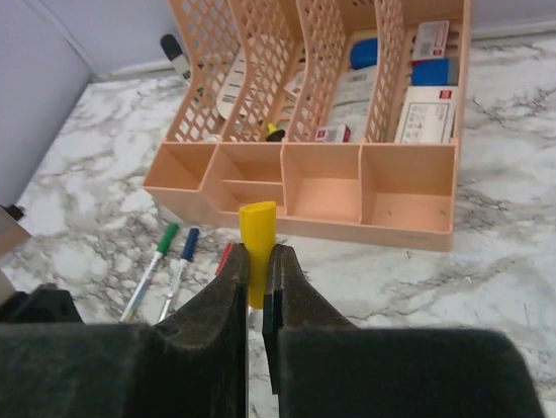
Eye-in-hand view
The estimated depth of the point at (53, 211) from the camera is 24.8 inches.
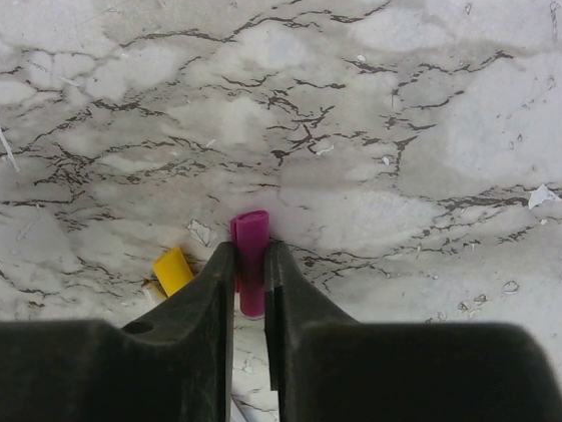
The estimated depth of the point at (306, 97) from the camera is 5.1 inches.
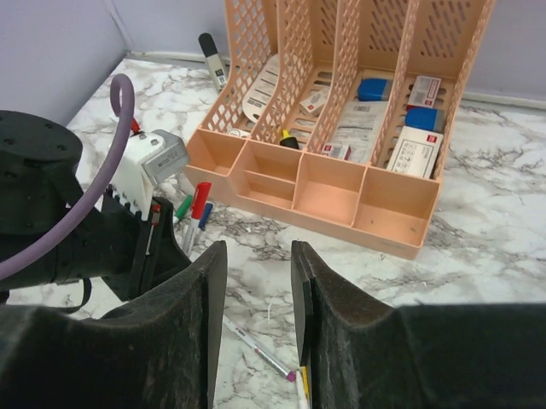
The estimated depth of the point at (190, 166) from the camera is 17.4 inches.
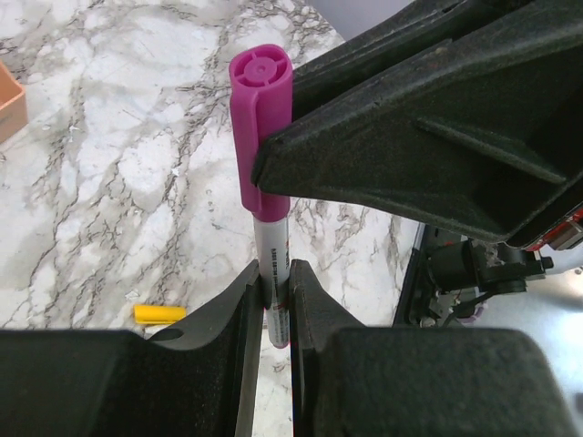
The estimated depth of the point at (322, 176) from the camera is 3.2 inches.
